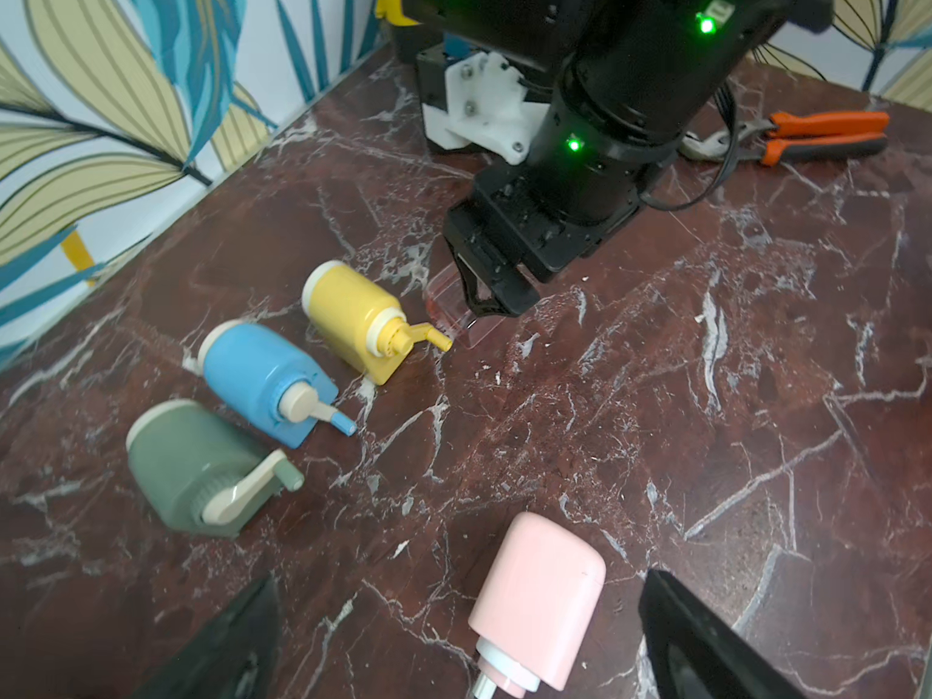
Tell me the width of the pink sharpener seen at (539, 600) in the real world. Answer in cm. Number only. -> 5.5
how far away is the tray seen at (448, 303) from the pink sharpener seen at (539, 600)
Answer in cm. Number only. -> 24.2
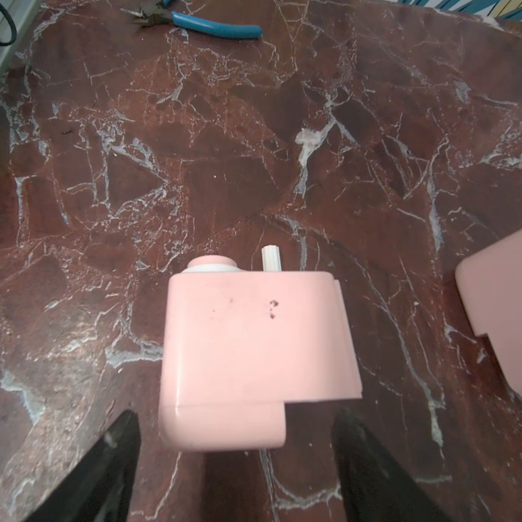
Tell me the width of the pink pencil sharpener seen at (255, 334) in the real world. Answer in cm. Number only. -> 7.6
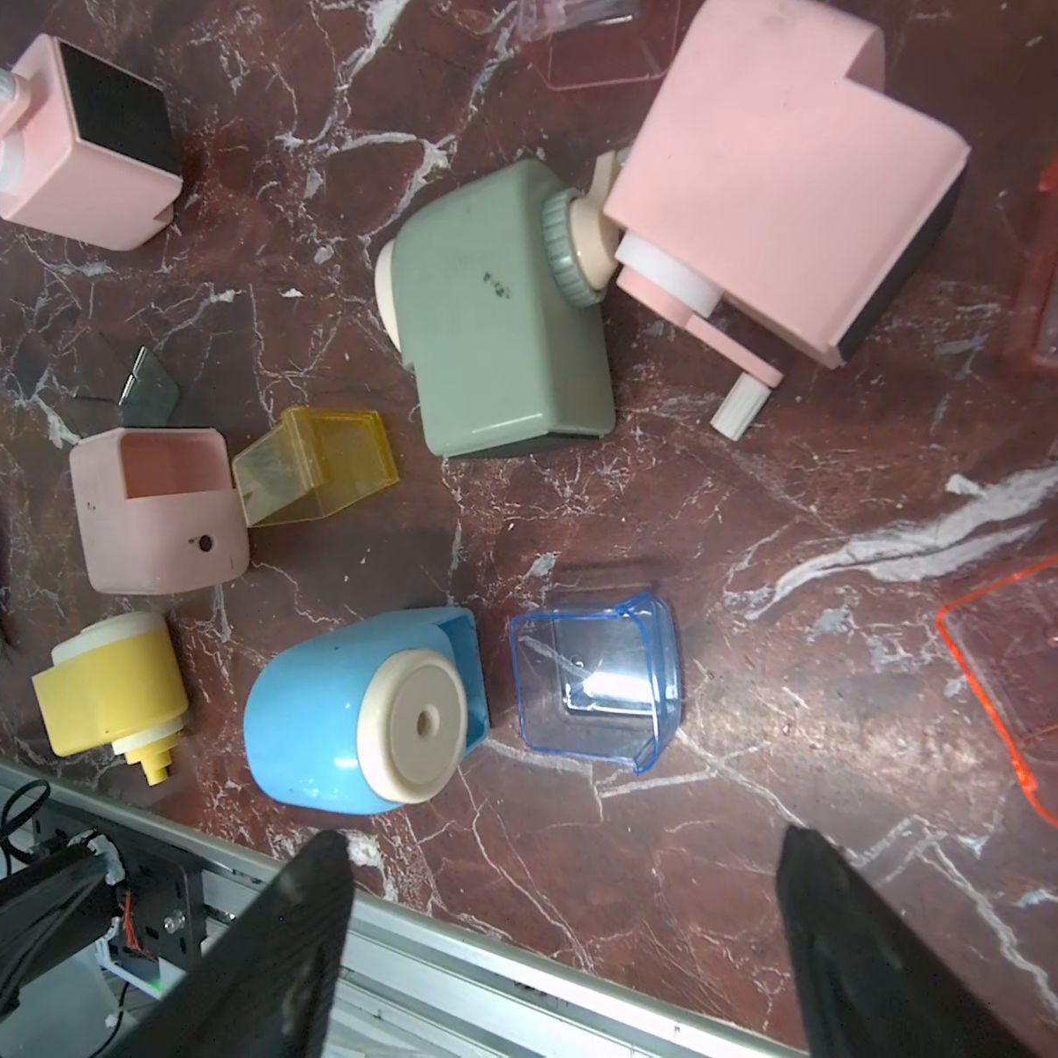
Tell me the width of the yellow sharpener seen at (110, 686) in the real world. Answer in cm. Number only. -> 8.6
